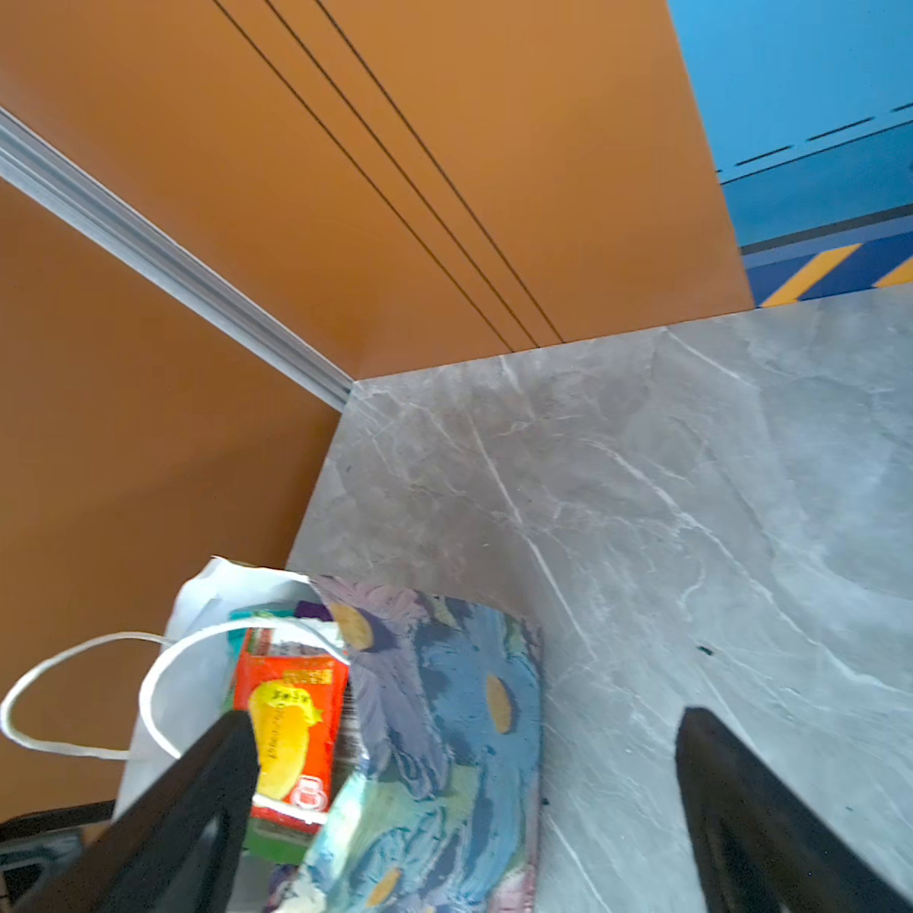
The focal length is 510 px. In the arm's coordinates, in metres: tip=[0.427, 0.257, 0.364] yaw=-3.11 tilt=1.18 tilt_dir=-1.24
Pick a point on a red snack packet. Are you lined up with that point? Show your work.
Red snack packet: pixel (289, 734)
Where the gripper would land if lowered straight down: (785, 809)
Offset right in the picture ≈ -0.217 m
Offset up in the picture ≈ 0.031 m
Picture right, in the arm's axes = (cos(yaw), sin(yaw)) = (cos(-3.11), sin(-3.11)) = (-1.000, -0.032)
Picture up, in the arm's axes = (-sin(yaw), cos(yaw)) = (0.032, -1.000)
Move = offset right × picture right + offset up × picture up = -0.217 × (-1.000, -0.032) + 0.031 × (0.032, -1.000) = (0.218, -0.024) m
Target = tip + move = (0.427, 0.257) + (0.218, -0.024) = (0.645, 0.233) m
Length of the move = √(0.218² + (-0.024)²) = 0.219 m
Lined up (within 0.02 m)? 0.219 ≥ 0.02, so no
